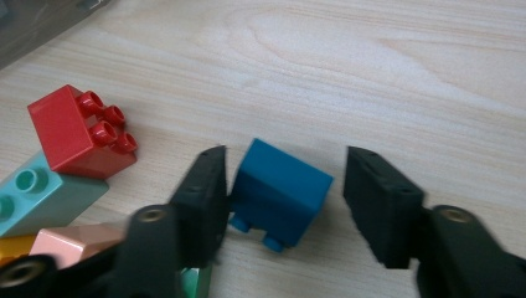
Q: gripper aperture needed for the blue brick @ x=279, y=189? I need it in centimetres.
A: 2.7 centimetres
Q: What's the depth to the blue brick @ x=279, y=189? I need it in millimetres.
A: 85 millimetres
